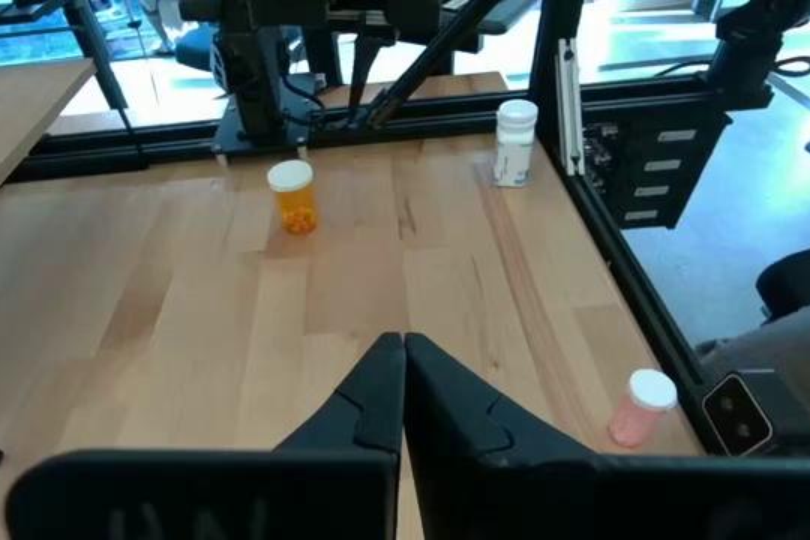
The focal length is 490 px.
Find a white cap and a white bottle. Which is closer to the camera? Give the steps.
White cap: pixel (651, 389), depth ≈ 29.6 cm
White bottle: pixel (519, 111), depth ≈ 50.1 cm
Comparison: 29.6 < 50.1
Closer: white cap
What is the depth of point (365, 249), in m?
0.498
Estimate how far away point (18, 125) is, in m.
0.440
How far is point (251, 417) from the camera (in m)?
0.376
